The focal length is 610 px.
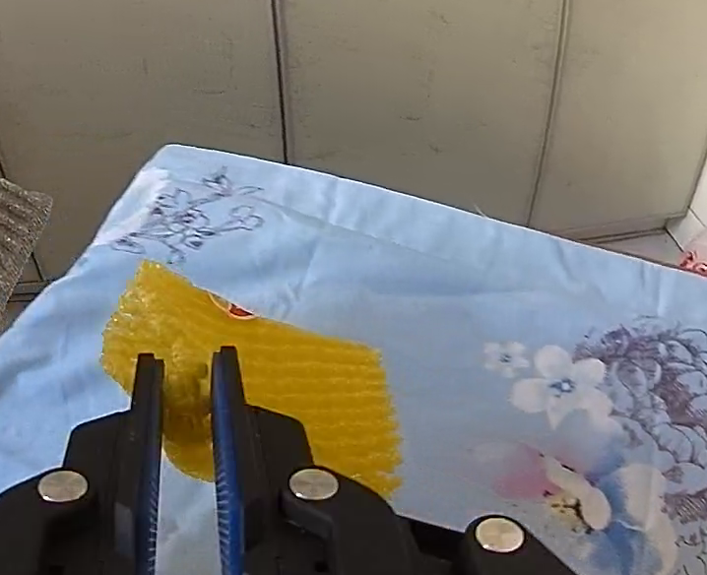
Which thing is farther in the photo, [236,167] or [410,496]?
[236,167]

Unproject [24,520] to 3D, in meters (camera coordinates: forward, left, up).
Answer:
(0.066, 0.040, -0.032)

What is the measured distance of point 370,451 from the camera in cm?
14.8

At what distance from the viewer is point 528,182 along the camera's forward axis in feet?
3.015

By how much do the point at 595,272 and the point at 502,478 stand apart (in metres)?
0.133

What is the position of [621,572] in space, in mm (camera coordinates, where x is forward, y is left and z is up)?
(218, -120, -119)

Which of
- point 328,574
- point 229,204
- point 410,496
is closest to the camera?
point 328,574

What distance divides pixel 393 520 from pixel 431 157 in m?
0.805

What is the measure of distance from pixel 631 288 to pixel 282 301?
195 millimetres

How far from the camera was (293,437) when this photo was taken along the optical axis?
0.333 feet

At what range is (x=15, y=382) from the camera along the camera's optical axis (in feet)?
0.851

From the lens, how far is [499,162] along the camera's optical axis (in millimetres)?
882

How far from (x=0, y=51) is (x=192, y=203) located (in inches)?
18.92

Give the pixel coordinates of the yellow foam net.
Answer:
(281, 391)

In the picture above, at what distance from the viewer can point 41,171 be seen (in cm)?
73.6

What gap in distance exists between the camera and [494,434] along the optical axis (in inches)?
10.46

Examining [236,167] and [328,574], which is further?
[236,167]

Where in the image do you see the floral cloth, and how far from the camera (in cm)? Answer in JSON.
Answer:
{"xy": [625, 312], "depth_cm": 30.9}

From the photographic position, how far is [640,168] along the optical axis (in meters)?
0.952
